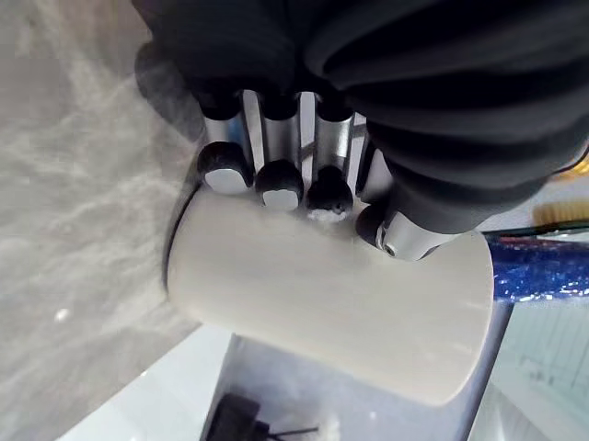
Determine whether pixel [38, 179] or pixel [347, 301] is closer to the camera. pixel [38, 179]
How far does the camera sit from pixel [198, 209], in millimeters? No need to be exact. 124
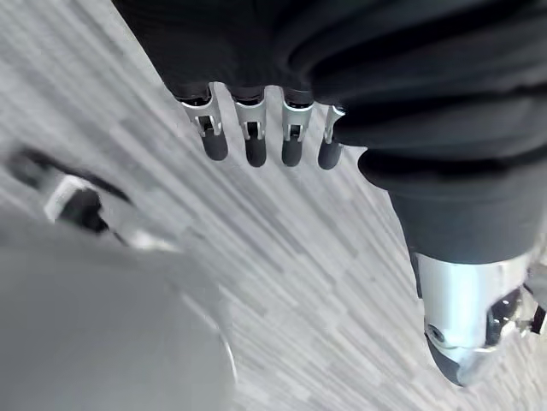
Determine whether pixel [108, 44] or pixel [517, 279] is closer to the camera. pixel [517, 279]
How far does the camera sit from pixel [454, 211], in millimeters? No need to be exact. 65
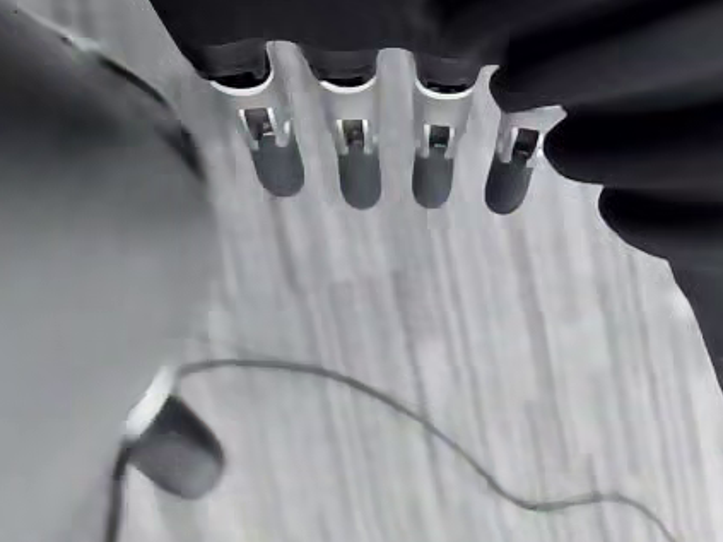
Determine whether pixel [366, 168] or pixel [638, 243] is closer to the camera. pixel [638, 243]
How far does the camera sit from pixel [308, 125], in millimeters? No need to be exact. 639
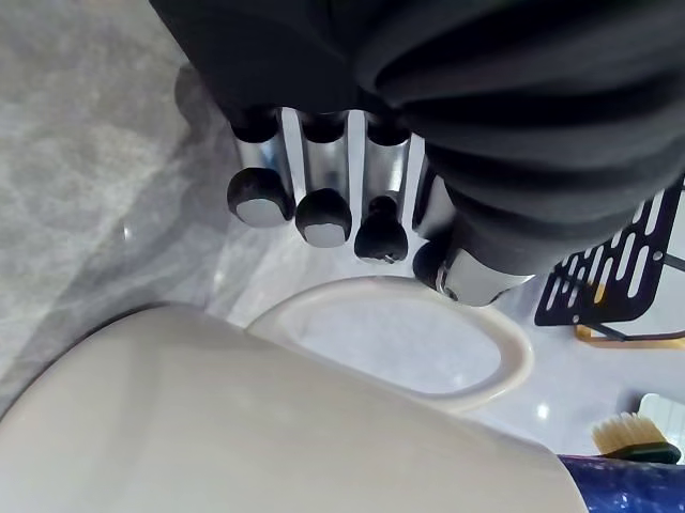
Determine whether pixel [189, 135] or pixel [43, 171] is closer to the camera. pixel [43, 171]
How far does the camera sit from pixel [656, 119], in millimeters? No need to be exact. 41
